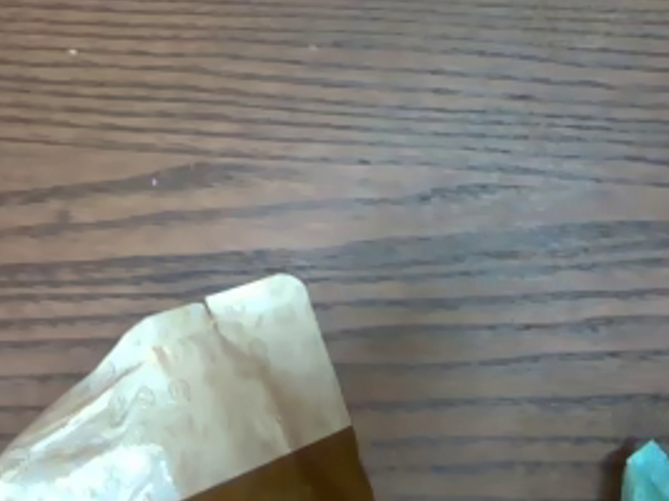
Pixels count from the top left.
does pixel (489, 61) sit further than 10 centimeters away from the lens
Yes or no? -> yes
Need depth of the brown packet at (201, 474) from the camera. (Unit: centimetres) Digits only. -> 20.1
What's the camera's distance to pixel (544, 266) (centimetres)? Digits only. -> 22.1
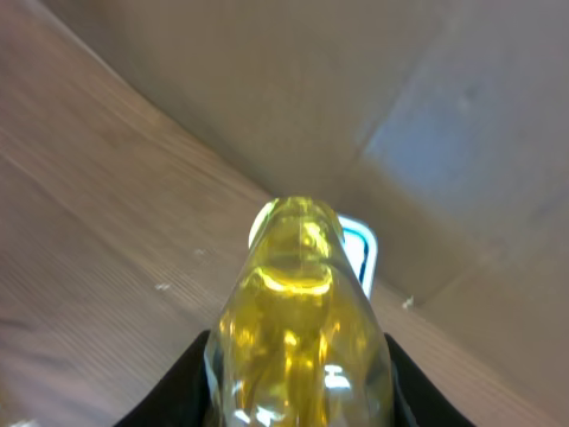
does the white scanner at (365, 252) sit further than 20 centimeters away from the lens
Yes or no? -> yes
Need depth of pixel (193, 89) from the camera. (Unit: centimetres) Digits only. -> 45.2
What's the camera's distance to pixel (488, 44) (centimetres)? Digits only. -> 23.9
